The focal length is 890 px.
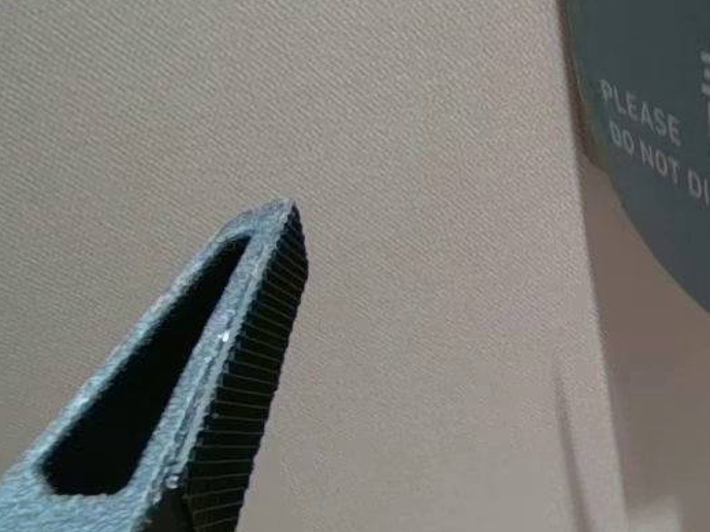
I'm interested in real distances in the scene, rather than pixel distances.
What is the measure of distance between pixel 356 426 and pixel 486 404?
0.150 ft

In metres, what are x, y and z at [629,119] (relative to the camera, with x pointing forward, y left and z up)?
(0.231, -0.073, 0.039)

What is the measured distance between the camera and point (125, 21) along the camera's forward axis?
0.772 feet

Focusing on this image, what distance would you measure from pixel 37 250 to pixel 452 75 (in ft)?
0.400

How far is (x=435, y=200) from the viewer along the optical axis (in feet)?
0.889

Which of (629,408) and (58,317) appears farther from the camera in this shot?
(629,408)

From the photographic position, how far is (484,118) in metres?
0.259

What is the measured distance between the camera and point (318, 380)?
0.983ft

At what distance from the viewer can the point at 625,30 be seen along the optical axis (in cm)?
21.4

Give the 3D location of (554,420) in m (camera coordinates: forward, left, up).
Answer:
(0.325, -0.073, -0.057)

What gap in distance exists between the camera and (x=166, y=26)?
237 mm

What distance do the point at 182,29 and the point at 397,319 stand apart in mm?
109

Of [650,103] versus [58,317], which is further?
[58,317]

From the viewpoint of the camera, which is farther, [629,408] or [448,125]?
[629,408]

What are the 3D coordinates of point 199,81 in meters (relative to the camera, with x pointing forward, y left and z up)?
(0.245, 0.039, 0.048)

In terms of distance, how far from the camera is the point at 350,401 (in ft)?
1.005

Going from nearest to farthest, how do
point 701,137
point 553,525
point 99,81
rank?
1. point 701,137
2. point 99,81
3. point 553,525

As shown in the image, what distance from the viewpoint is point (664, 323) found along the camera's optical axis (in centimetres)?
30.8

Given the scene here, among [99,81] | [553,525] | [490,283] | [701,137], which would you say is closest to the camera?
[701,137]

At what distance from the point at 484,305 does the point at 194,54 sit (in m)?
0.119

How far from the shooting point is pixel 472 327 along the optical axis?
0.297 m

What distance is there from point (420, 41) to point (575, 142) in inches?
2.28

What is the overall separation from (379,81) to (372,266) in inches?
2.33
